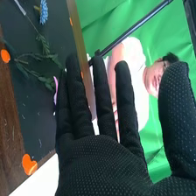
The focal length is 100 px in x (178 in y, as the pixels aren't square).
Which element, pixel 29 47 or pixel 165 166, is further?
pixel 165 166

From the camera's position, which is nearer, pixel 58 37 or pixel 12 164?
pixel 12 164

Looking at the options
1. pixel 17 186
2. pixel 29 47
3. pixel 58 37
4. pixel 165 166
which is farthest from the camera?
pixel 165 166

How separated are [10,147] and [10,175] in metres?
0.022

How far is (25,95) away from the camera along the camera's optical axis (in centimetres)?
18.0

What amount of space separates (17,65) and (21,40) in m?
0.037

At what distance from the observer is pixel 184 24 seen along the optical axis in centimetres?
122.6

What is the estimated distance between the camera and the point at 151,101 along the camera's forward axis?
53.72 inches

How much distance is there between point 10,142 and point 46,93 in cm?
9.4

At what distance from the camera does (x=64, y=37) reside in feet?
1.190

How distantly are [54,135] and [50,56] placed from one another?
122 mm

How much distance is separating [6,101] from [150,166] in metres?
1.629

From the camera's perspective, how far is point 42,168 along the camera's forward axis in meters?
0.180

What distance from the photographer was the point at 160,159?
137.1 cm

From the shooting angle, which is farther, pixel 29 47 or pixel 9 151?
pixel 29 47

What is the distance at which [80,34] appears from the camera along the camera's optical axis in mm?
559

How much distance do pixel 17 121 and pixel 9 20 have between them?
112mm

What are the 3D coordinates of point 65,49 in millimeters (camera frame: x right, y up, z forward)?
(-119, 98, 357)

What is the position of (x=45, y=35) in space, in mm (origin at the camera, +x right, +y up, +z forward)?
(-145, 95, 268)

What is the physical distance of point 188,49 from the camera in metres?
1.214

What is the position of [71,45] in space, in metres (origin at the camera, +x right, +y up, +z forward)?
(-0.113, 0.119, 0.405)

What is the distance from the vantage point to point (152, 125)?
1.378 m

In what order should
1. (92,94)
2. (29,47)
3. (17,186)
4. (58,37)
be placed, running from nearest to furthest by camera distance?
1. (17,186)
2. (29,47)
3. (58,37)
4. (92,94)
